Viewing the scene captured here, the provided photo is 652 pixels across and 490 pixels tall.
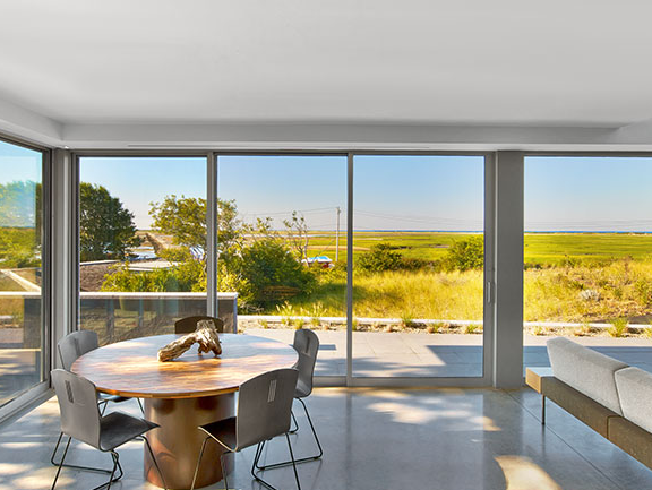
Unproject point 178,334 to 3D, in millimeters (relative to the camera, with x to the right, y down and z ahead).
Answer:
(-1318, 796, 4392)

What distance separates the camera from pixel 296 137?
16.0 feet

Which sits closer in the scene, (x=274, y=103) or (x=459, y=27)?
(x=459, y=27)

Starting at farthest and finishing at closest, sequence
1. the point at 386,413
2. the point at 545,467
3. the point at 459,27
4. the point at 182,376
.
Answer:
the point at 386,413, the point at 545,467, the point at 182,376, the point at 459,27

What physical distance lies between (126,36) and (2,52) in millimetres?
835

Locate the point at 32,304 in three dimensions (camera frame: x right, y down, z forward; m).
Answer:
(-2.92, 0.60, 4.86)

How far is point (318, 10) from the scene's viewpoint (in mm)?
2287

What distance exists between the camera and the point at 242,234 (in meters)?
5.39

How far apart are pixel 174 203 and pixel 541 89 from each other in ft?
12.1

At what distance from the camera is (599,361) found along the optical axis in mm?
3419

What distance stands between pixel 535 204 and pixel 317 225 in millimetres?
2412

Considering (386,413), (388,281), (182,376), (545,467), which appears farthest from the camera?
(388,281)

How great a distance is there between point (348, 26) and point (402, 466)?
2850 millimetres

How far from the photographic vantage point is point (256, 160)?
540 centimetres

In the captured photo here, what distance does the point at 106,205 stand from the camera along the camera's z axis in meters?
5.35

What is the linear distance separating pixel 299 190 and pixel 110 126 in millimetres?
2005

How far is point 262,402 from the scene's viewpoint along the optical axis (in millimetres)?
2716

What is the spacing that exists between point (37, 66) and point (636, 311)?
6.15 metres

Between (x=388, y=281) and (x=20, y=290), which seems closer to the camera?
(x=20, y=290)

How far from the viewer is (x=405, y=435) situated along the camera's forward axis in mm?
4060

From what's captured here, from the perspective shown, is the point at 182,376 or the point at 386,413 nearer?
the point at 182,376

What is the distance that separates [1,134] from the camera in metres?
4.33

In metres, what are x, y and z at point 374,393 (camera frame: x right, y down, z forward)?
(0.50, 1.54, 5.19)
